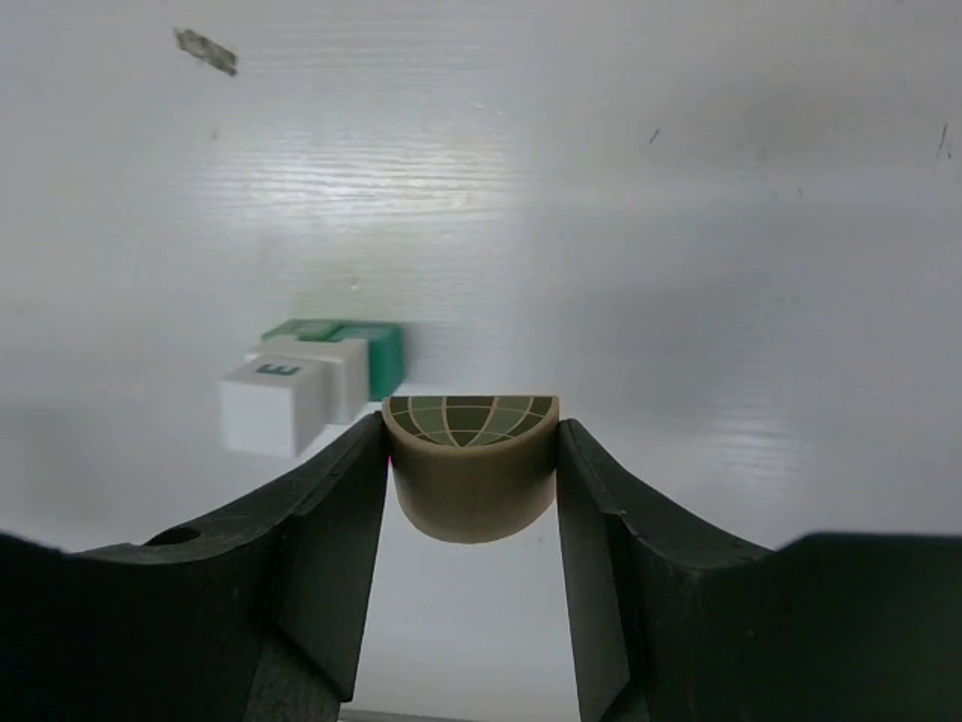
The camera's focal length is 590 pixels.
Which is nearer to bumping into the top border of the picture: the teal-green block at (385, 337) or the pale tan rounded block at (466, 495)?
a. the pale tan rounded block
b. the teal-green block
b
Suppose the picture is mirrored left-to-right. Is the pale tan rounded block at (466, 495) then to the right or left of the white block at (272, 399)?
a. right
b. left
b
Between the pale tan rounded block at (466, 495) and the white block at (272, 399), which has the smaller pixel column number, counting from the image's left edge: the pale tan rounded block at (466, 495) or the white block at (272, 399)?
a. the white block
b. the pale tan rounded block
a
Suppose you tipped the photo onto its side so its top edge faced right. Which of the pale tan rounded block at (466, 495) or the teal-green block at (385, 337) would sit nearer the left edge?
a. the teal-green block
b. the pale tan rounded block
b
